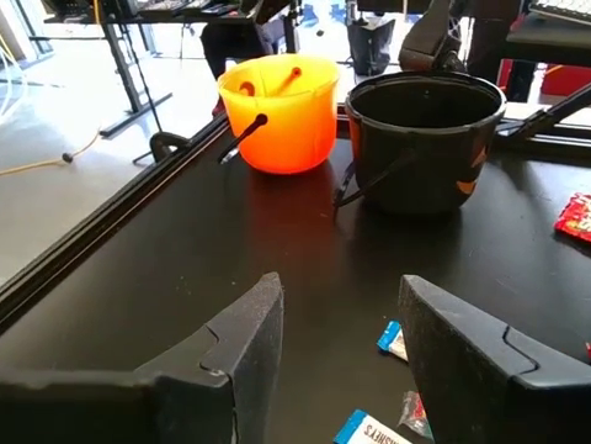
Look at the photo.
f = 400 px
What's the depth to the point at (562,289) (m)? Just the number. 0.397
Now determine: the point at (111,104) or the point at (36,75), which is farther from the camera? point at (36,75)
How far away from the viewer does the point at (296,370) sit (m)? Just the number. 0.357
Roughly how far is the point at (161,184) from the point at (88,189) in the actual scene (m)? Just the number. 1.958
Of the point at (388,157) and the point at (88,189), which sits deeper in the scene? point at (88,189)
